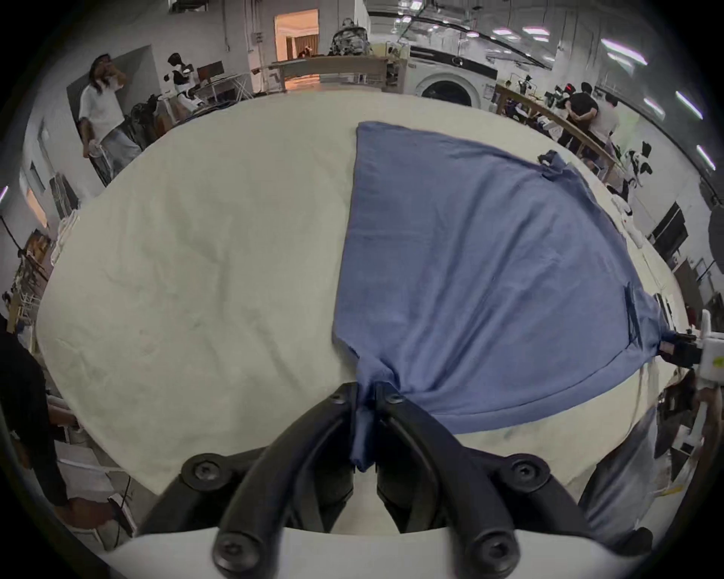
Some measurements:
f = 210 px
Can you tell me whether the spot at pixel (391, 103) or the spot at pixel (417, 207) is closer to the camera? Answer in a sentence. Between the spot at pixel (391, 103) and the spot at pixel (417, 207), the one that comes first in depth is the spot at pixel (417, 207).
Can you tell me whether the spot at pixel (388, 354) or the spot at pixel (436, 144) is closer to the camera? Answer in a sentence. Between the spot at pixel (388, 354) and the spot at pixel (436, 144), the one that comes first in depth is the spot at pixel (388, 354).
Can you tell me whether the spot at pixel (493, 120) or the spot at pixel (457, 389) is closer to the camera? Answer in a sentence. Between the spot at pixel (493, 120) and the spot at pixel (457, 389), the one that comes first in depth is the spot at pixel (457, 389).
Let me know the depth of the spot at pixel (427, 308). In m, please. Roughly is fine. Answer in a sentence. From the look of it, the spot at pixel (427, 308) is 0.18 m from the camera.
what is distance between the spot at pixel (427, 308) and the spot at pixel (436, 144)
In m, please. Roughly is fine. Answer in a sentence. Going straight from the spot at pixel (427, 308) to the spot at pixel (436, 144) covers 0.29 m.
